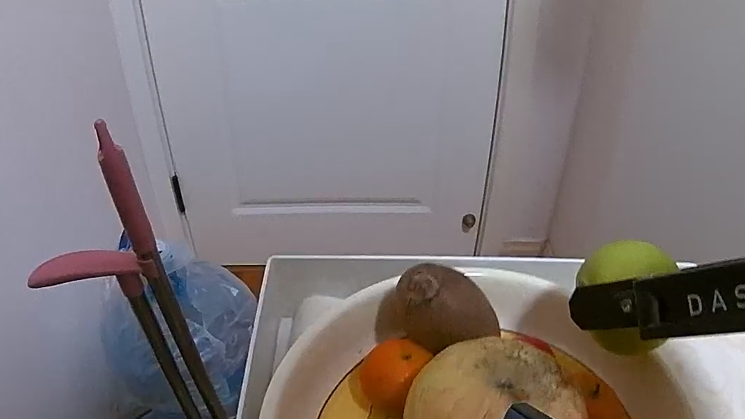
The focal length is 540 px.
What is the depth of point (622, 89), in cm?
84.9
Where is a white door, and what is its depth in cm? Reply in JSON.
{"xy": [324, 28], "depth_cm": 99.2}
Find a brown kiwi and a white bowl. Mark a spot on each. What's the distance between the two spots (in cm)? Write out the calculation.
Brown kiwi: at (436, 307), depth ≈ 23.1 cm
White bowl: at (274, 388), depth ≈ 23.0 cm
Offset in the image plane ≈ 7.9 cm
Depth offset = 23.1 − 23.0 = 0.1 cm
Total distance = √(offset in the image plane² + depth offset²) = √(7.9² + 0.1²) = 7.9 cm
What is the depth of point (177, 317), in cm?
47.6
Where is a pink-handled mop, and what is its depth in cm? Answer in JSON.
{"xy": [123, 194], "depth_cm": 36.9}
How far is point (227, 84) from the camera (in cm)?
108.1
